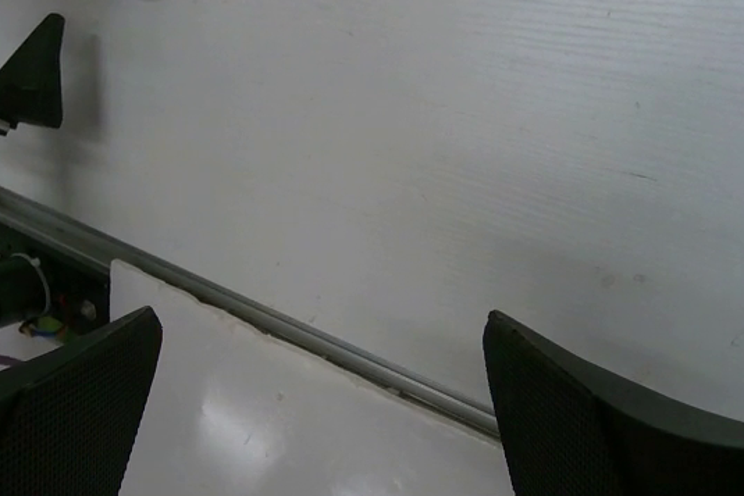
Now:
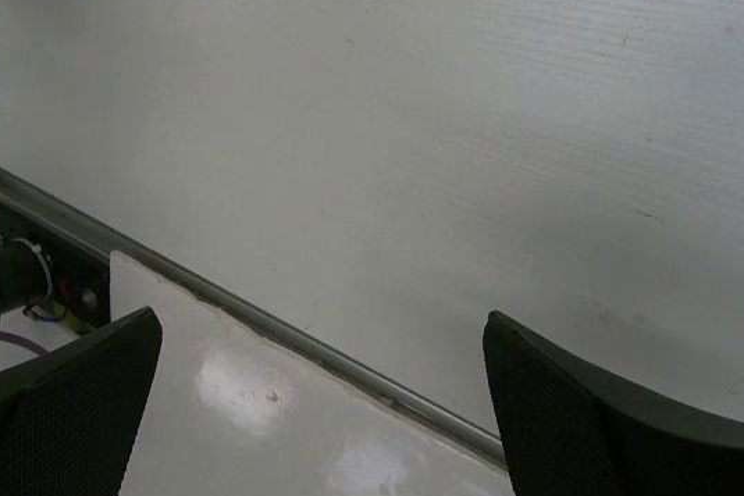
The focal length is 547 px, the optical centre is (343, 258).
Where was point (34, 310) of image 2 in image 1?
[31, 326]
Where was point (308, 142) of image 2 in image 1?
[309, 134]
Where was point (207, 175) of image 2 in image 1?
[210, 175]
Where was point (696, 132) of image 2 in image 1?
[682, 95]
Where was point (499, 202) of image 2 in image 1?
[498, 177]
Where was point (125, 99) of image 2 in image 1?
[128, 106]
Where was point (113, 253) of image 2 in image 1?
[113, 262]
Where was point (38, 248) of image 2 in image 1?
[37, 261]
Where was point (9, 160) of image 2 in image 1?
[9, 176]
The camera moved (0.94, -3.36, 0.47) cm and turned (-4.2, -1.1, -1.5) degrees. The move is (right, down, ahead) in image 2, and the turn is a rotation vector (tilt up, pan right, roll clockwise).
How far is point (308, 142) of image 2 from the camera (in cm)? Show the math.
Match in image 1: (309, 134)
Lens distortion: small
With the camera's turn undone = (309, 134) rotated by (4.2, 1.1, 1.5) degrees = (323, 90)
Parallax in y = 90 - 142 = -52 px
Pixels from centre = 90 - 258 = -168 px
Depth = (focal length * move down - pixels from centre * move ahead) / parallax = (547 * (-3.36) - (-168) * 0.47) / (-52) = (-1837.92 - (-78.96)) / (-52) = -1758.96 / (-52) = 33.8 cm
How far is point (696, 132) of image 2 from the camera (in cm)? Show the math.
Match in image 1: (682, 95)
Lens distortion: small
With the camera's turn undone = (682, 95) rotated by (4.2, 1.1, 1.5) degrees = (710, 57)
Parallax in y = 57 - 132 = -75 px
Pixels from centre = 57 - 258 = -201 px
Depth = (focal length * move down - pixels from centre * move ahead) / parallax = (547 * (-3.36) - (-201) * 0.47) / (-75) = (-1837.92 - (-94.47)) / (-75) = -1743.45 / (-75) = 23.2 cm
